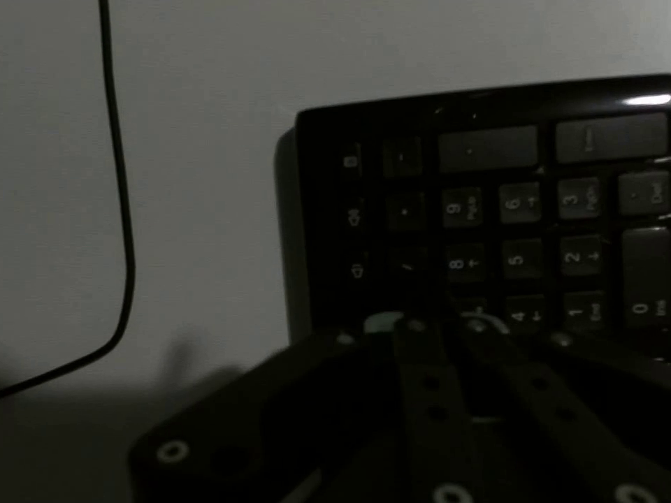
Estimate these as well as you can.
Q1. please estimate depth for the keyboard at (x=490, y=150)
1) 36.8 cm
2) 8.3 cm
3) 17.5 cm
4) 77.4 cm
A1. 3

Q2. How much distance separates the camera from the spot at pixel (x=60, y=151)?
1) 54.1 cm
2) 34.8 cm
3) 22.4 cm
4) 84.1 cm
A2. 3

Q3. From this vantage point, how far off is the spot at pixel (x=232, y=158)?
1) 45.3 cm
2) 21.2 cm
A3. 2

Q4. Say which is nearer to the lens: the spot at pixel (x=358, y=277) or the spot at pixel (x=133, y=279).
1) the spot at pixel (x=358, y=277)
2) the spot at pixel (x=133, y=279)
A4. 1

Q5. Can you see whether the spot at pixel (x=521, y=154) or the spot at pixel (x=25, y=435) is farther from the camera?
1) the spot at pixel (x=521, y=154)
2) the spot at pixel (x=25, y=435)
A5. 2

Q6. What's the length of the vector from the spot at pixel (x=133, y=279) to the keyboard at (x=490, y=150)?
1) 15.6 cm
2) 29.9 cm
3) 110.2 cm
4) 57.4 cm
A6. 1

